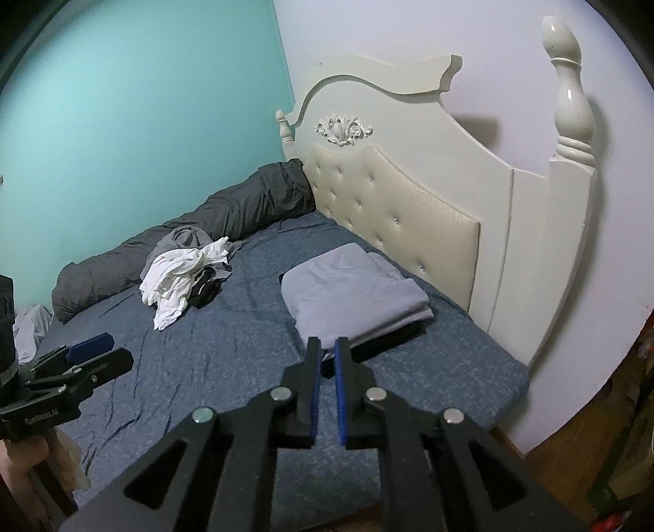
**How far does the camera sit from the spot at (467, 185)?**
Around 0.371 m

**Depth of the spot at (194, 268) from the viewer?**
Around 0.877 m

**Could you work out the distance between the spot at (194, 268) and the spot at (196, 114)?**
Around 0.899 m

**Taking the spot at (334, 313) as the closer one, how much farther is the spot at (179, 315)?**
Around 0.268 m

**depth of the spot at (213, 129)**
Around 1.101 m

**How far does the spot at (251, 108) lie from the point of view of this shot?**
Around 1.121 m

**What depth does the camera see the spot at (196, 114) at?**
Around 1.015 m

